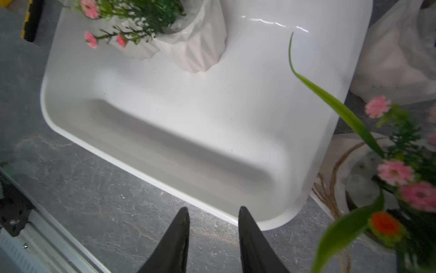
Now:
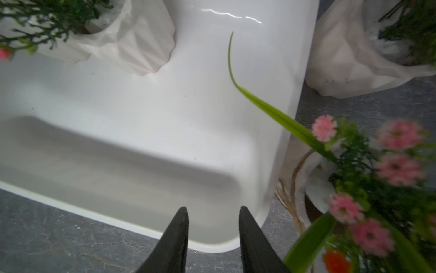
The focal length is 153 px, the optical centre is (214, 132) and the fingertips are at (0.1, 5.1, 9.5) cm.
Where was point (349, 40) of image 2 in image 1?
[402, 46]
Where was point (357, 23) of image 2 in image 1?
[411, 30]
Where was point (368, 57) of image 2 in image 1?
[423, 61]
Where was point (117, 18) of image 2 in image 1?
[192, 22]
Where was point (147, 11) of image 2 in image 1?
[212, 18]
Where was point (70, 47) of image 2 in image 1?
[143, 46]
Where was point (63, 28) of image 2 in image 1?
[153, 28]
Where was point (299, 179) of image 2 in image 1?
[340, 171]
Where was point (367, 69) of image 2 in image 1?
[421, 74]
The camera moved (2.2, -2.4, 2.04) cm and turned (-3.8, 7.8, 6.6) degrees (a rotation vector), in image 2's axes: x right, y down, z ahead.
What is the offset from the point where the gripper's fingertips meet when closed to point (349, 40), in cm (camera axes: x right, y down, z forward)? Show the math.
In image 1: (402, 46)
Lens distortion: small
Without the rotation = (402, 46) rotated by (3.8, -7.8, -6.6) degrees = (353, 27)
Disparity in y = 27 - 40 = -13 px
Pixels from centre = 27 - 132 = -105 px
Depth = (focal length * move down - pixels from centre * move ahead) / disparity = (153 * (-2.4) - (-105) * 2.04) / (-13) = (-367.2 - (-214.2)) / (-13) = -153 / (-13) = 11.8 cm
Right of the camera ~ 10.5 cm
Down from the camera ~ -6.6 cm
From the fingertips = (right, down, depth) - fingertips = (10.5, -6.6, 11.8) - (0.1, 5.1, 9.5) = (10.4, -11.7, 2.3) cm
Between the fingers? no
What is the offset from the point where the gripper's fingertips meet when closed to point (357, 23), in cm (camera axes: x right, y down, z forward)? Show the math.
In image 1: (411, 30)
Lens distortion: small
Without the rotation = (411, 30) rotated by (3.8, -7.8, -6.6) degrees = (360, 12)
Disparity in y = 12 - 23 = -11 px
Pixels from centre = 12 - 132 = -120 px
Depth = (focal length * move down - pixels from centre * move ahead) / disparity = (153 * (-2.4) - (-120) * 2.04) / (-11) = (-367.2 - (-244.8)) / (-11) = -122.4 / (-11) = 11.1 cm
Right of the camera ~ 10.4 cm
Down from the camera ~ -7.4 cm
From the fingertips = (right, down, depth) - fingertips = (10.4, -7.4, 11.1) - (0.1, 5.1, 9.5) = (10.3, -12.5, 1.6) cm
Between the fingers? no
